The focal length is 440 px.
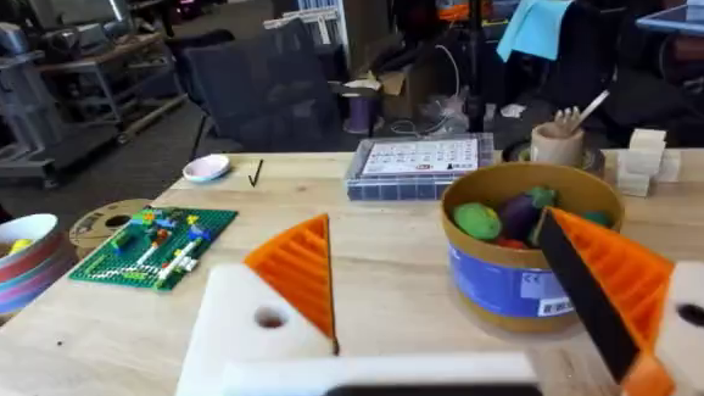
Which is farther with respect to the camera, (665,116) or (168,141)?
(168,141)

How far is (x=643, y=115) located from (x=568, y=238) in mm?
1799

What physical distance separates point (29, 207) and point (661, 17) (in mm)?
3431

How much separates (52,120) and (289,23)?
264.1 centimetres

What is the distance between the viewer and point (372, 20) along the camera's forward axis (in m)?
3.68

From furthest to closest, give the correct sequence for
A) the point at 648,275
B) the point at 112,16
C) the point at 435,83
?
1. the point at 112,16
2. the point at 435,83
3. the point at 648,275

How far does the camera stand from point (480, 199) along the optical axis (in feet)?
1.42

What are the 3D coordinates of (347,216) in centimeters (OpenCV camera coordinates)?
(-0.6, 2.4, 57.4)

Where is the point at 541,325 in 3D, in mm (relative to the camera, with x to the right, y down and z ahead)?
(151, 102, 359)

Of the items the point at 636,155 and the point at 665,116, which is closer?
the point at 636,155

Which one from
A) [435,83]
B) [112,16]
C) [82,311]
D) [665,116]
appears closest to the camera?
[82,311]

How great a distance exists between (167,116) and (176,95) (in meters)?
0.42

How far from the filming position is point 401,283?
1.478ft

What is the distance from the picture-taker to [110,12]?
4.49 meters

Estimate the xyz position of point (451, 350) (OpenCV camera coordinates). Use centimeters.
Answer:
(8.2, 12.6, 37.1)

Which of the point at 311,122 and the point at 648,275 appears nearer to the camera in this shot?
the point at 648,275

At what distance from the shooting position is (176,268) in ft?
1.70

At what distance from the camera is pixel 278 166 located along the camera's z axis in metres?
0.74

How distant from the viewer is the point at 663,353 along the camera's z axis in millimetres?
102

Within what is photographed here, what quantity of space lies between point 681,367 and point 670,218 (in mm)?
459

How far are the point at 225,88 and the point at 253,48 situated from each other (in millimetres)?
173

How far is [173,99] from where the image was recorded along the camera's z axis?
435.5 cm

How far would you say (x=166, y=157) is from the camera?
323.3 cm
